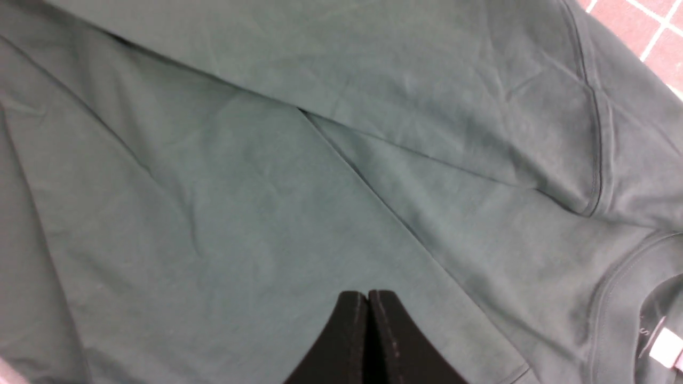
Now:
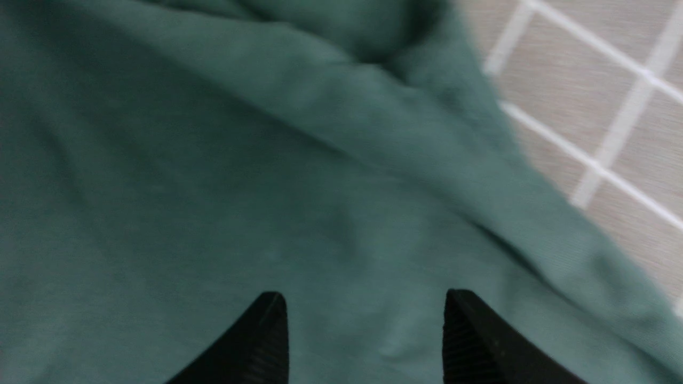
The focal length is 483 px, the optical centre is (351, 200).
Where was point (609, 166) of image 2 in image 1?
out of view
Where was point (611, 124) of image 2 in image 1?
out of view
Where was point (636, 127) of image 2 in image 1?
out of view
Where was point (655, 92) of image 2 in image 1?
out of view
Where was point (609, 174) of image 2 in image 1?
out of view
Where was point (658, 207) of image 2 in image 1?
out of view
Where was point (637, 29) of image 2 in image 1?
out of view
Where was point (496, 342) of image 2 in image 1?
on the gripper
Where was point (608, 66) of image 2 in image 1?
out of view
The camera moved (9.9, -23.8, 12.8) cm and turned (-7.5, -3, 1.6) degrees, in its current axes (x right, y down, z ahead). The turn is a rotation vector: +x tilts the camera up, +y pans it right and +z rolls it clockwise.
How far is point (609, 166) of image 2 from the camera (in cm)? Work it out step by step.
Match in image 1: out of view, so can't triangulate
Depth by eye ≈ 18.3 cm
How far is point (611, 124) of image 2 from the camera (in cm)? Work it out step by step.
Match in image 1: out of view, so can't triangulate
Depth by eye ≈ 18.4 cm
